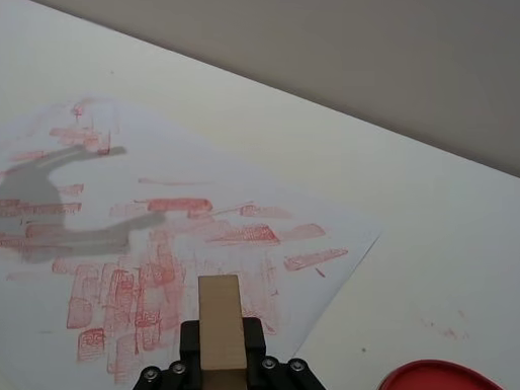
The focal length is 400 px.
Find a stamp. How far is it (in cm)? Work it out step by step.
Location: (222, 324)
Endpoints: (200, 339), (244, 336)
Span in the image = sqrt((244 - 200)**2 + (339 - 336)**2) = 44 px
Physical span ~ 1.7 cm
Distance = focal length * physical span / span in the image = 400 * 1.7 / 44 = 15.5 cm
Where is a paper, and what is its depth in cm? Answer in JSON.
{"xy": [191, 173], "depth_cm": 28.2}
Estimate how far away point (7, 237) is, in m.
0.229
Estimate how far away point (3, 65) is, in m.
0.396
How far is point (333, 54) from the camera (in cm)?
35.5
